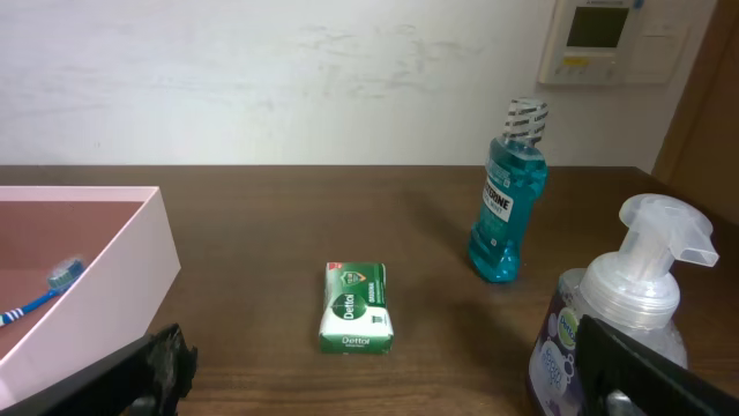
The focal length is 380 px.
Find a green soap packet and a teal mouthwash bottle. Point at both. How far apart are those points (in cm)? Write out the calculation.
Green soap packet: at (355, 333), depth ≈ 28.4 cm
Teal mouthwash bottle: at (514, 166), depth ≈ 33.0 cm
Gap across the image ≈ 19.1 cm
Depth gap = 33.0 - 28.4 = 4.6 cm
Total distance = sqrt(gap across the image^2 + depth gap^2) = sqrt(19.1^2 + 4.6^2) = 19.6 cm
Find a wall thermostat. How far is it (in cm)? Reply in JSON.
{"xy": [594, 30], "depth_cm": 55.1}
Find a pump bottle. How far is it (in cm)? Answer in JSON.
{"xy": [625, 292], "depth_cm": 19.2}
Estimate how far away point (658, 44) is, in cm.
57.2
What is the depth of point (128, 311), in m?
0.272
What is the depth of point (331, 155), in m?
0.622
